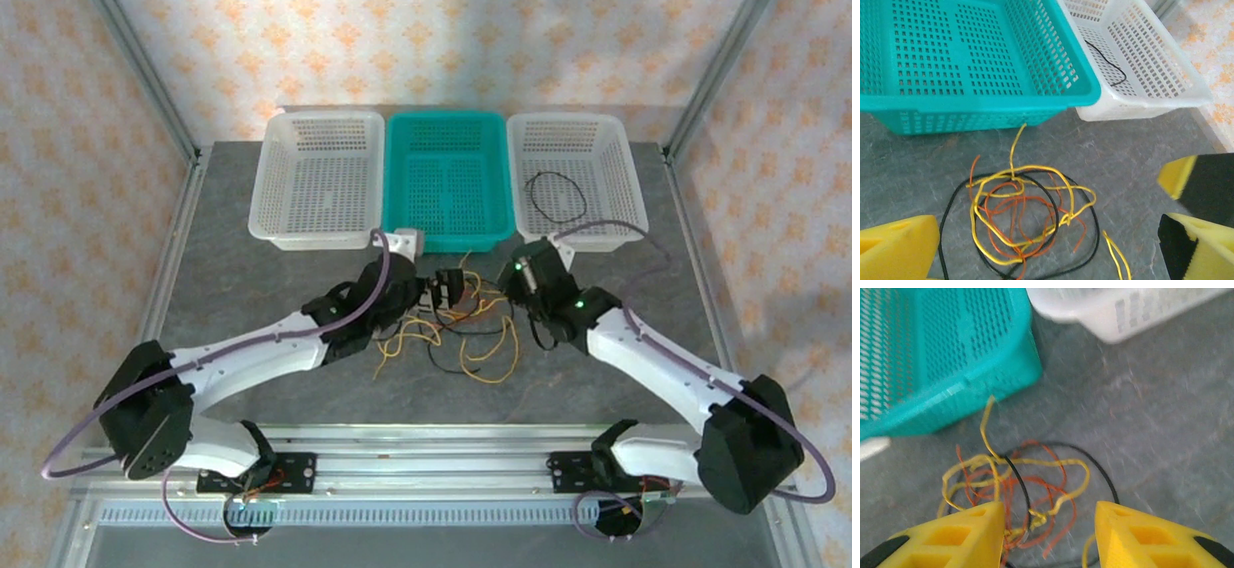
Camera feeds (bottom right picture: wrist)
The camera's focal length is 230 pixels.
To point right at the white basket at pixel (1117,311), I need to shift 0.048 m right and 0.075 m up.
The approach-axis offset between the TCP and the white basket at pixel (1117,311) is 0.114 m.
